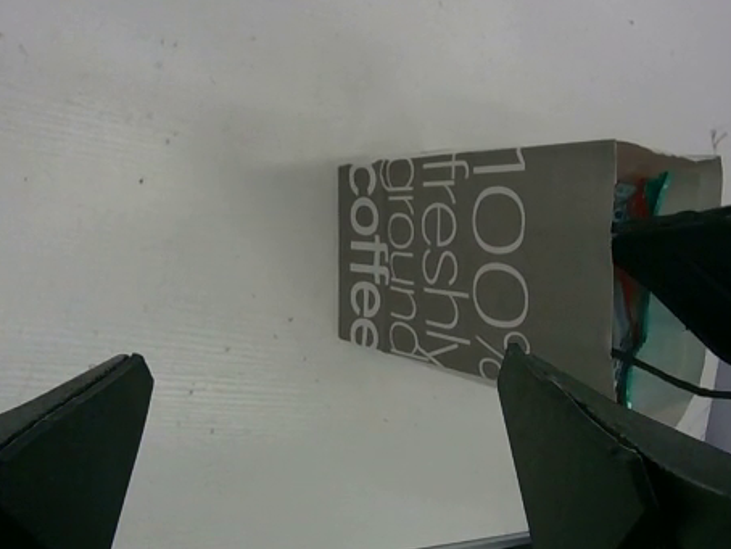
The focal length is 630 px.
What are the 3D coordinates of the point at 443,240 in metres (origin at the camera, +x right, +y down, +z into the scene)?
(0.045, -0.019, 0.367)

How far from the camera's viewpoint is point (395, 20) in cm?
47.1

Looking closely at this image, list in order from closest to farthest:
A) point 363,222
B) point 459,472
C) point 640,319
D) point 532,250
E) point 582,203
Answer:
point 582,203, point 532,250, point 640,319, point 363,222, point 459,472

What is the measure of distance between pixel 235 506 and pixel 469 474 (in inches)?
8.87

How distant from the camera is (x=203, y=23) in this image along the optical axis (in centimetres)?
39.1

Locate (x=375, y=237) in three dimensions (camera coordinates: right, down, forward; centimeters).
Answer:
(0.7, -2.5, 42.4)

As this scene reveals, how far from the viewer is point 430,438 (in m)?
0.53

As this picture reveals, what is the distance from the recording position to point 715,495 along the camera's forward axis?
0.07 meters

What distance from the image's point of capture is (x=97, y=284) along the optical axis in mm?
368

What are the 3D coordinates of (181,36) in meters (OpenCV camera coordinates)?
(-0.113, -0.145, 0.384)

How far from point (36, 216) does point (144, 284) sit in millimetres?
72

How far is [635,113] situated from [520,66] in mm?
171

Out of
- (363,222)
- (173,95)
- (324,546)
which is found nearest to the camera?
(173,95)

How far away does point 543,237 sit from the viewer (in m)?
0.31

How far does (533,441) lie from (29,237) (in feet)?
1.04

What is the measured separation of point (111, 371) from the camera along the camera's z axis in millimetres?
129

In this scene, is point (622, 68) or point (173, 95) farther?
point (622, 68)

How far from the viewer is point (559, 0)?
568 millimetres

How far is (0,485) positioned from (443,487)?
1.640ft

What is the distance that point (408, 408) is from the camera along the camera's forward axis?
1.680 ft

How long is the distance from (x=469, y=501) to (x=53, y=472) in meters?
0.52

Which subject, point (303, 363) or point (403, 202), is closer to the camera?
point (403, 202)

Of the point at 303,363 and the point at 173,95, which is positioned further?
the point at 303,363
